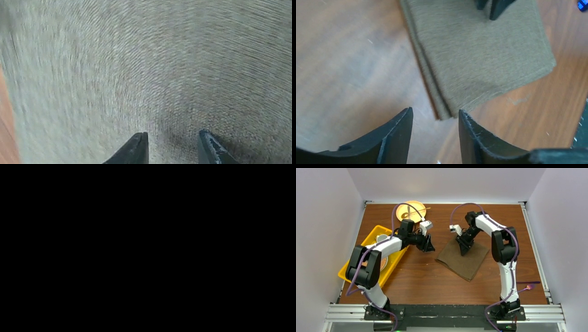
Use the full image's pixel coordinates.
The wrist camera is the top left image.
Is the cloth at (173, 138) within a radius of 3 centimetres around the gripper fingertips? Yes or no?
Yes.

